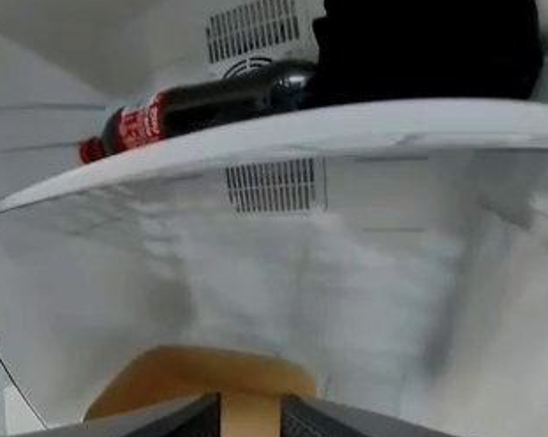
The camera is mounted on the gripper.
- range to the surface at <275, 259>: 26 cm
- straight-line distance the surface at <409, 166> to the surface at <189, 199>: 22 cm
- farther from lens, the surface at <25, 252> or the surface at <168, 300>: the surface at <168, 300>
- nearer of the surface at <279, 282> and the surface at <409, 166>: the surface at <409, 166>
- the surface at <189, 199> camera range: 28 cm
